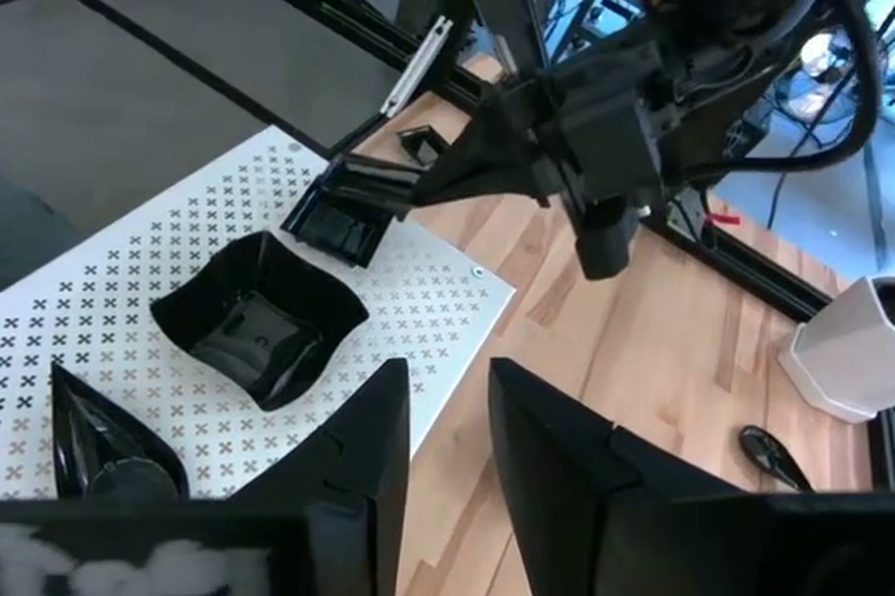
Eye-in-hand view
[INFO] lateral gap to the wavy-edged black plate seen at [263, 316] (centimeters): 9.7 left
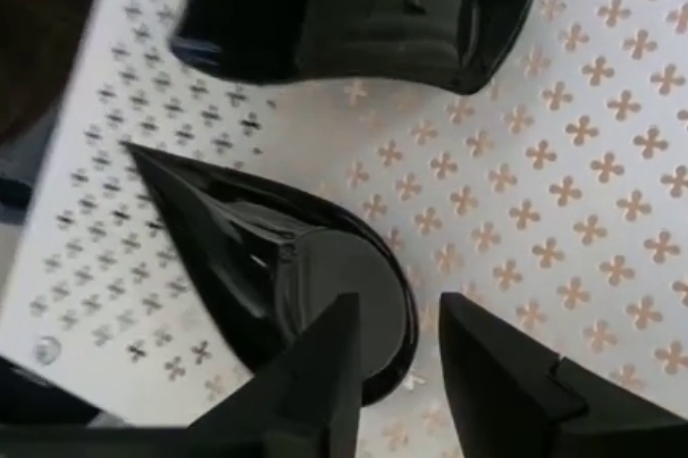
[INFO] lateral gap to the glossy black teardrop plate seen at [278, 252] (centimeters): 3.3 left
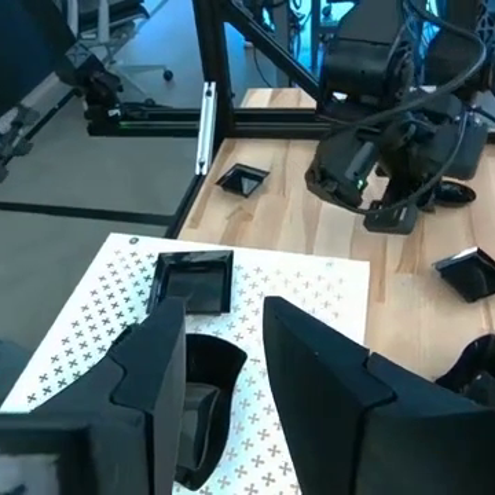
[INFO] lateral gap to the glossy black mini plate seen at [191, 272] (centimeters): 1.2 left
